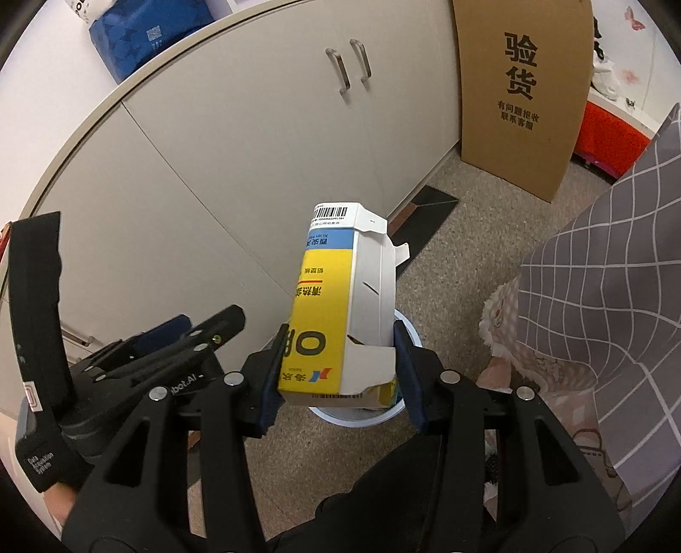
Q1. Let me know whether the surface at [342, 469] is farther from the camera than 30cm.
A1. Yes.

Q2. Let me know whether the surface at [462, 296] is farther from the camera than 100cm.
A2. No.

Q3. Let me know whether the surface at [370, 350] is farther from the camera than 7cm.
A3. Yes.

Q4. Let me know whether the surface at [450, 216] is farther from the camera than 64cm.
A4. Yes.

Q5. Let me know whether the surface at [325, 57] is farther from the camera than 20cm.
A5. Yes.

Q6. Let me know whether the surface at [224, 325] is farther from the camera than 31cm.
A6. No.

